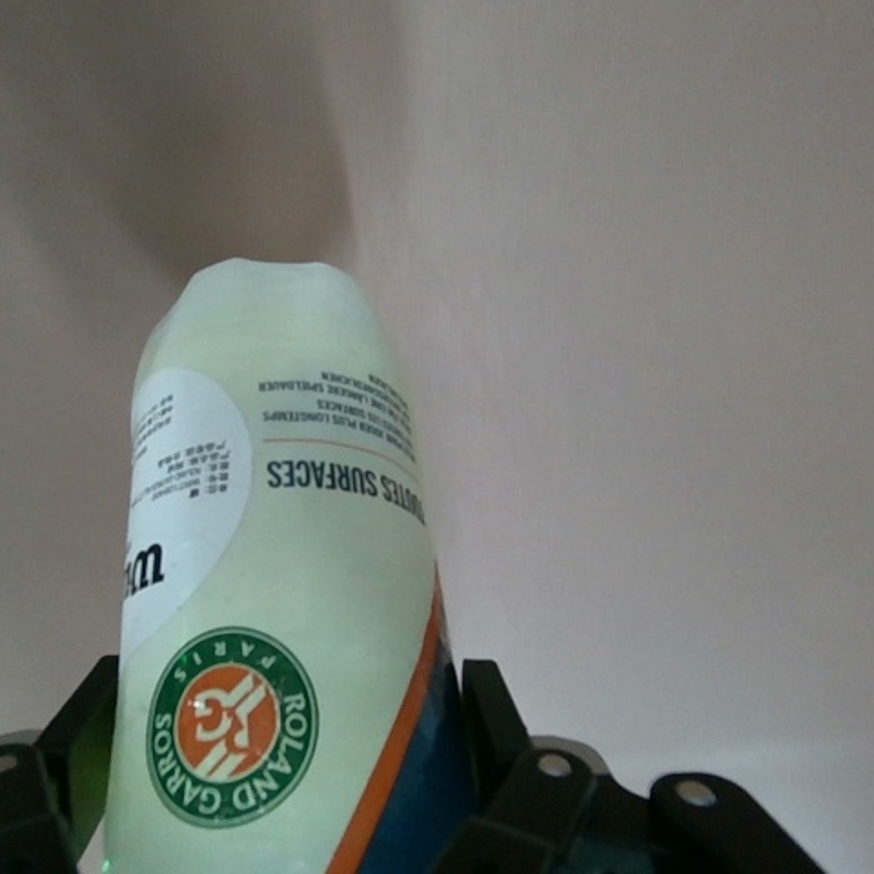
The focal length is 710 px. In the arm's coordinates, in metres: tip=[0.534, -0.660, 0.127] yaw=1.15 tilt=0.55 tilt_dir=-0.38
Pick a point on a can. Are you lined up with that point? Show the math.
Can: at (274, 474)
Going straight down, the gripper lands at: (304, 394)
Error right in the image ≈ -0.001 m
Error up in the image ≈ 0.068 m (measured in the arm's xy plane; from this camera angle, the point appears below the landing spot)
Image right, in the arm's axes = (cos(yaw), sin(yaw)) = (cos(1.15), sin(1.15)) = (0.408, 0.913)
Image up, in the arm's axes = (-sin(yaw), cos(yaw)) = (-0.913, 0.408)
Move = error right × image right + error up × image up = -0.001 × (0.408, 0.913) + 0.068 × (-0.913, 0.408) = (-0.062, 0.027) m
Target = tip + move = (0.534, -0.660) + (-0.062, 0.027) = (0.472, -0.633) m
Distance to move = √((-0.062)² + 0.027²) = 0.068 m
Lined up (within 0.02 m)? 0.068 ≥ 0.02, so no
